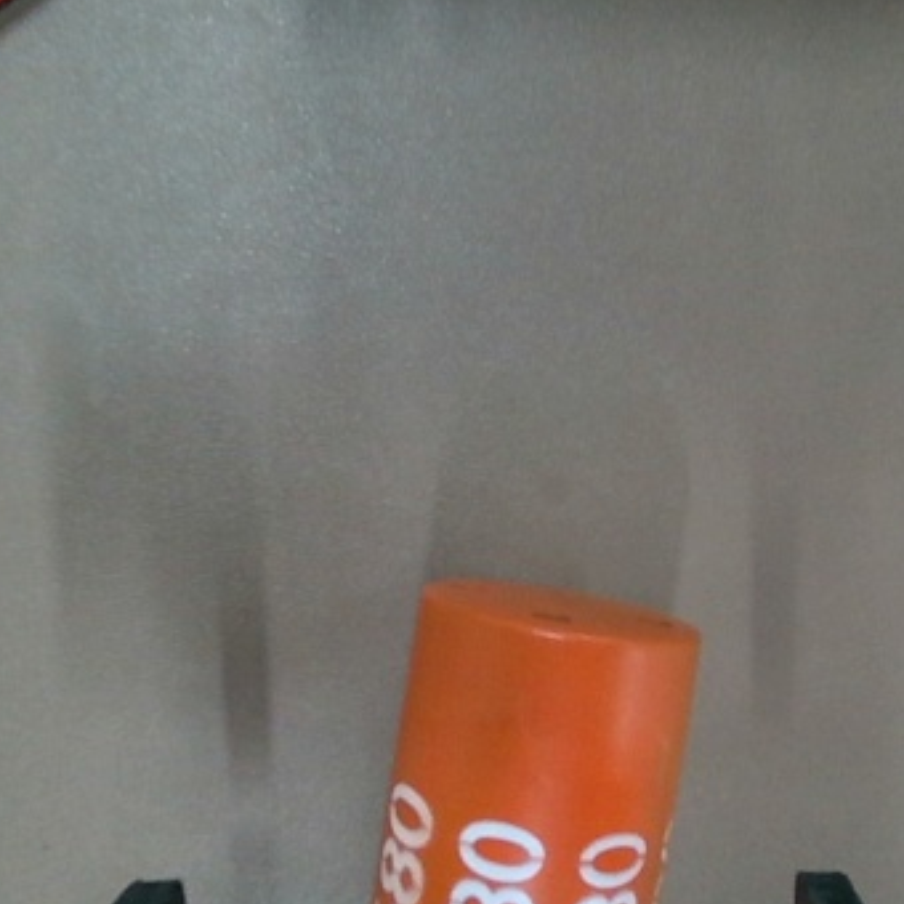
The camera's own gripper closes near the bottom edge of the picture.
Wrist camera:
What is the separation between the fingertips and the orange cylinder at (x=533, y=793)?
The gap is 0.030 m.

